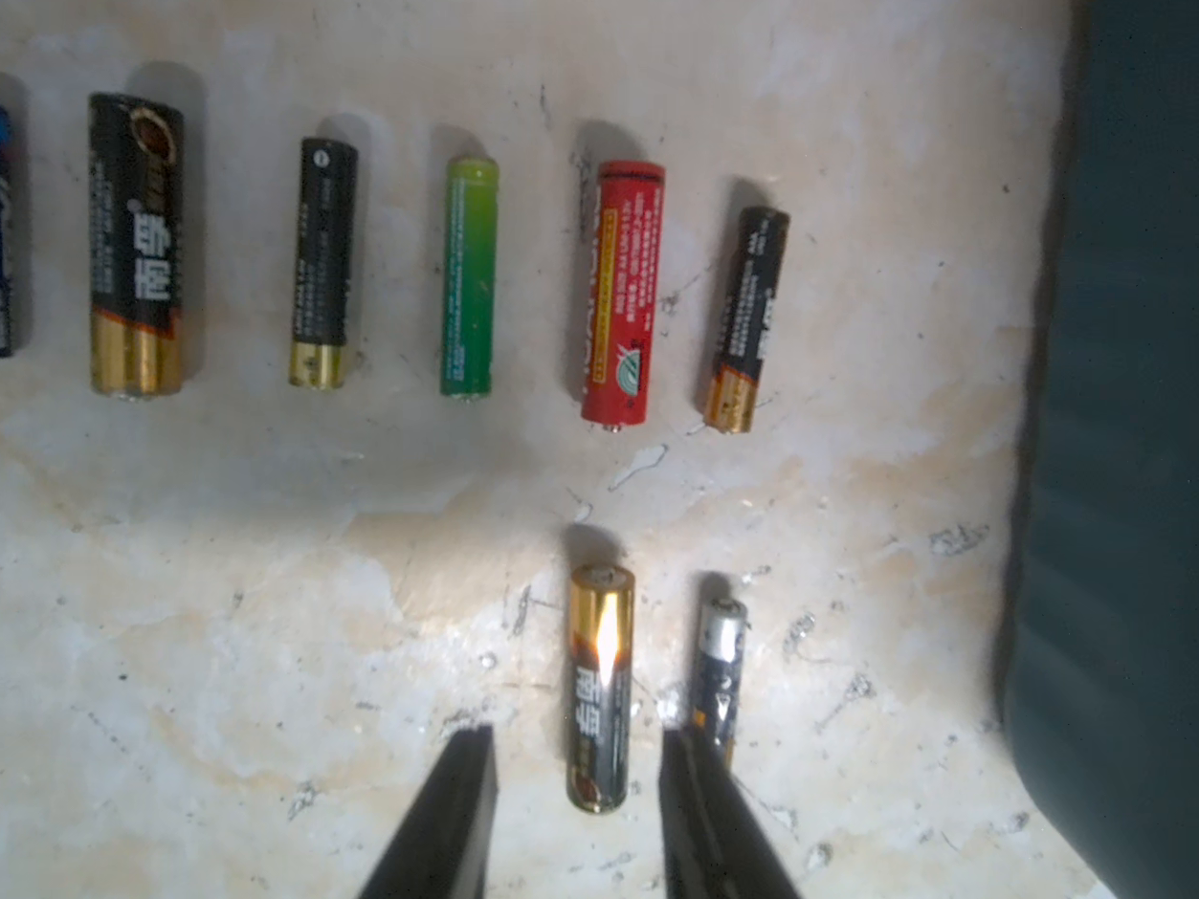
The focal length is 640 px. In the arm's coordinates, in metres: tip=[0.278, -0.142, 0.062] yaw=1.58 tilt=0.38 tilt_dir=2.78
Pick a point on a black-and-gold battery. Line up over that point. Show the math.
Black-and-gold battery: at (599, 703)
Where the gripper would land: (568, 629)
Error right in the picture: about 0.006 m
Error up in the picture: about -0.014 m
Picture right, in the arm's axes = (cos(yaw), sin(yaw)) = (cos(1.58), sin(1.58)) = (-0.009, 1.000)
Picture up, in the arm's axes = (-sin(yaw), cos(yaw)) = (-1.000, -0.009)
Move = error right * picture right + error up * picture up = 0.006 * (-0.009, 1.000) + (-0.014) * (-1.000, -0.009) = (0.014, 0.006) m
New position = tip + move = (0.278, -0.142) + (0.014, 0.006) = (0.292, -0.136) m
Distance to move = sqrt(0.014^2 + 0.006^2) = 0.015 m
Lined up before the move (within 0.02 m)? 0.015 < 0.02, so yes
